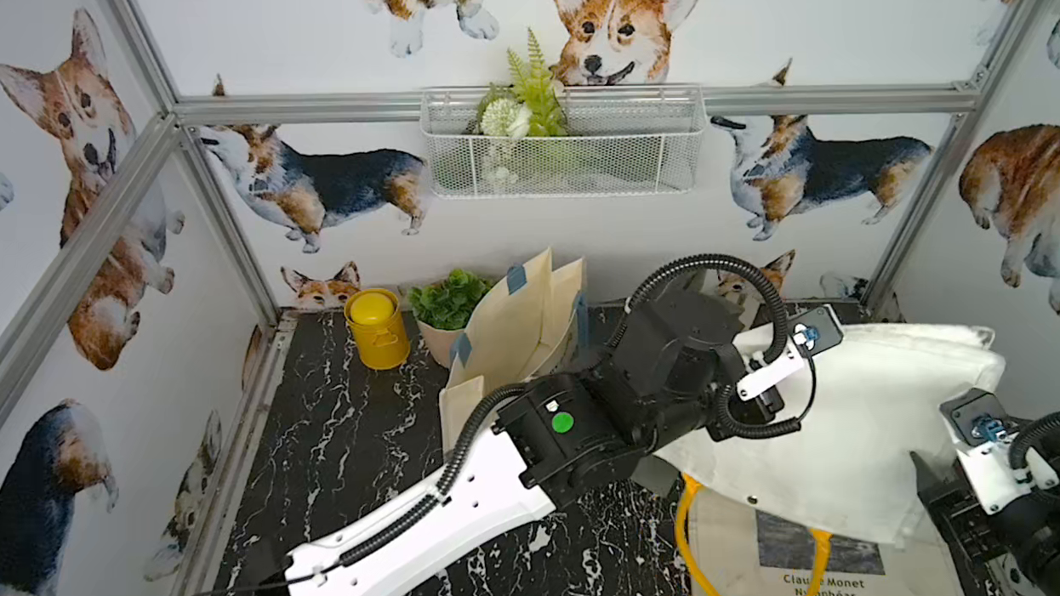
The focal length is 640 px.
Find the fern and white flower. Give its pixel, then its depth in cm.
(512, 113), 84.0 cm
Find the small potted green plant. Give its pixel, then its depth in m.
(442, 310), 1.045 m
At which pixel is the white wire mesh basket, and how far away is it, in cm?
(616, 140), 86.3 cm
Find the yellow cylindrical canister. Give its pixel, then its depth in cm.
(379, 338), 108.4 cm
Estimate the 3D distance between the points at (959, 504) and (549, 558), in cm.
56.7
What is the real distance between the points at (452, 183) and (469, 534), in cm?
61.7
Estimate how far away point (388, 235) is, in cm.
113.8
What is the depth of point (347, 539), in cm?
43.2
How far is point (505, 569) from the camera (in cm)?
91.1
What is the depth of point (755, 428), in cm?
51.5
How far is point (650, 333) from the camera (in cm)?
41.1
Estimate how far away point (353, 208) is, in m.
1.10
